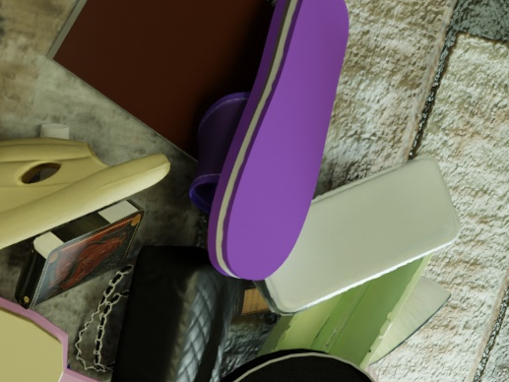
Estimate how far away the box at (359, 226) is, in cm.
85.4
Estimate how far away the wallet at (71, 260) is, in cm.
75.7
